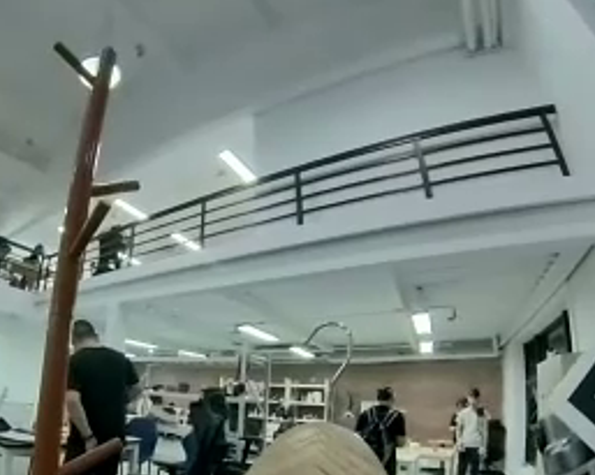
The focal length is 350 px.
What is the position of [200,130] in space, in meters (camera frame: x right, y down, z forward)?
(-1.451, -1.746, 5.532)

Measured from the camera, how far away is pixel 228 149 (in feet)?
18.066

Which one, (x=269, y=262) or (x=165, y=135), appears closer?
(x=269, y=262)

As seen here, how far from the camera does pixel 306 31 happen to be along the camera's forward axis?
191.39 inches

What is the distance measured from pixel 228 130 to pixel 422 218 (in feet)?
10.834

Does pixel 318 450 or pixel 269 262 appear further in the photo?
pixel 269 262

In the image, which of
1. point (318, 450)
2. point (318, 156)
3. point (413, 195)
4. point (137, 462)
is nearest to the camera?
point (318, 450)

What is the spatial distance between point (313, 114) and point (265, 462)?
203.64 inches

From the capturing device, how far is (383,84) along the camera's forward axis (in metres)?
4.825

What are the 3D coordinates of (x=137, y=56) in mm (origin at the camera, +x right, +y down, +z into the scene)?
(-2066, -2727, 4616)

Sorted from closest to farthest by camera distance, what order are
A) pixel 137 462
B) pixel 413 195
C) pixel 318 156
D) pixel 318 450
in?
1. pixel 318 450
2. pixel 137 462
3. pixel 413 195
4. pixel 318 156

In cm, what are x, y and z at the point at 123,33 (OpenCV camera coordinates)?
(-211.3, -295.2, 429.0)

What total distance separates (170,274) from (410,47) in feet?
14.477

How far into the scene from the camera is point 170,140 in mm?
5647

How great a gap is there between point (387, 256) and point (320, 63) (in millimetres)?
3199

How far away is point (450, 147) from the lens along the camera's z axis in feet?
13.070

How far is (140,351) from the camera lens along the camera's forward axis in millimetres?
4751

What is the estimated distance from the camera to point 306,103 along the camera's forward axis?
5.182 m

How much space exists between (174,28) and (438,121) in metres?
3.479

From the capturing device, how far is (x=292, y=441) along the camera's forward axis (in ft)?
0.703

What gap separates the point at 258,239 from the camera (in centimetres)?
410.5

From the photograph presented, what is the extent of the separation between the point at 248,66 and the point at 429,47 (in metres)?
2.426

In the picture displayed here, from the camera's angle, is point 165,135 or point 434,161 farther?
point 165,135
